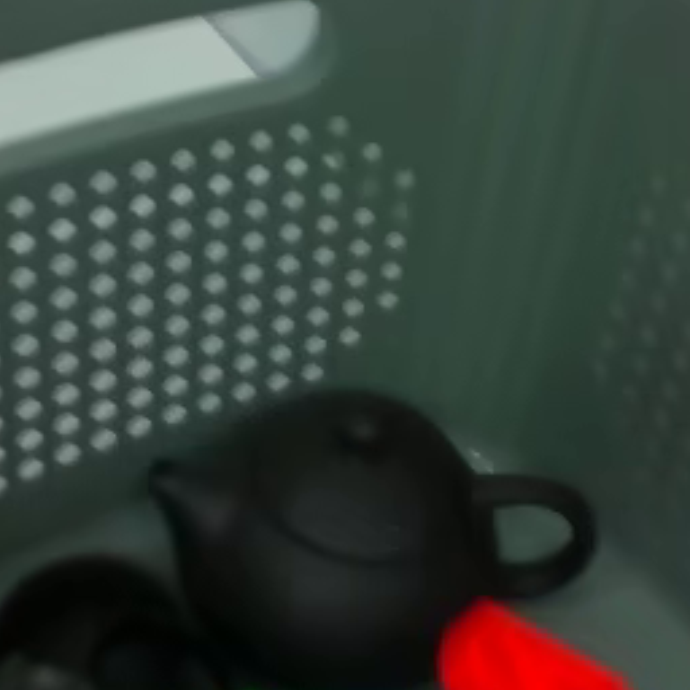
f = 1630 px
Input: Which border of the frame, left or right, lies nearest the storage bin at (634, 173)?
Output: Right.
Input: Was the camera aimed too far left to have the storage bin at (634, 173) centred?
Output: Yes.
